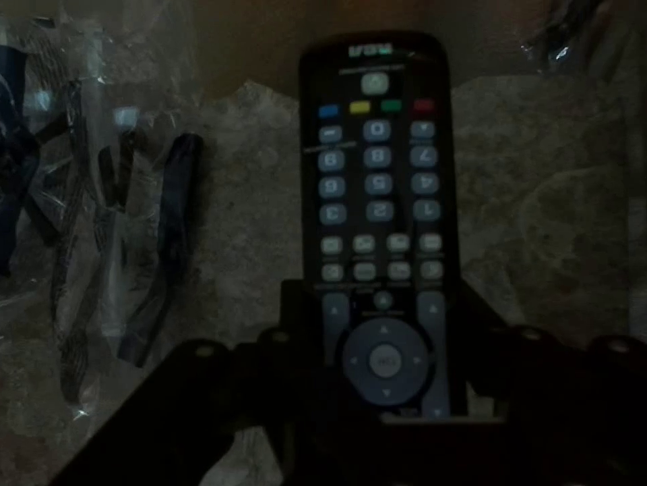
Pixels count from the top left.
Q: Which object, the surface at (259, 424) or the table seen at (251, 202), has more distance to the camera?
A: The table seen at (251, 202)
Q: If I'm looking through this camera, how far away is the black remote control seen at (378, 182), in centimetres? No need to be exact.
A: 15 centimetres
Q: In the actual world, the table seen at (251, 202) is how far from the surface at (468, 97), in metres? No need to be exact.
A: 0.12 metres
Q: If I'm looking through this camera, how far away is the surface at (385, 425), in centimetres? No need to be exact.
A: 9 centimetres
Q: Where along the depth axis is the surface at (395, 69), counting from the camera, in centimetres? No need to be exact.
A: 15 centimetres
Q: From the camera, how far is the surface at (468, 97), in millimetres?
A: 240 millimetres
